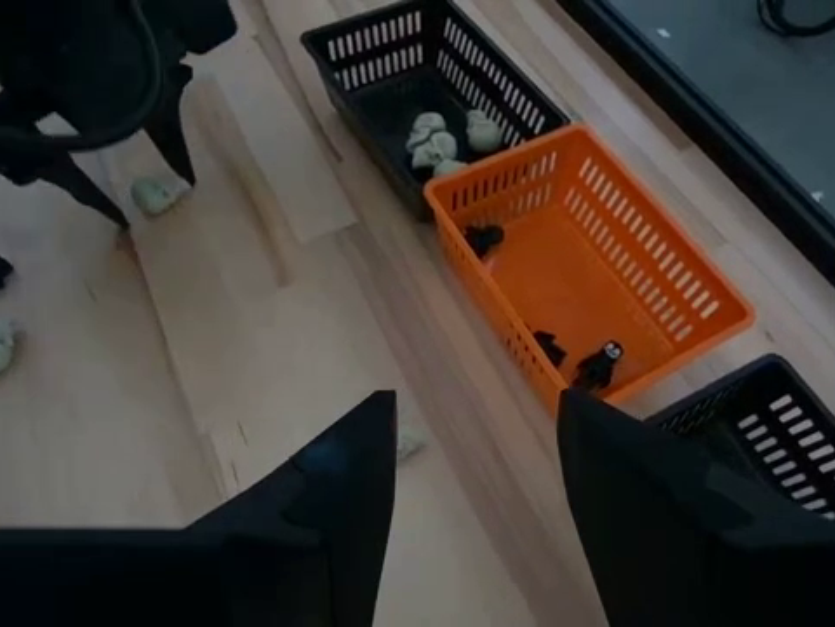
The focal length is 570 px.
To centre the orange basket at (595, 276) in the photo, should the orange basket at (595, 276) be slid right or left, as seen from the camera? Answer: Left.
Suppose the orange basket at (595, 276) gets bumped leftward in the photo. Does that move it toward the centre? Answer: Yes.
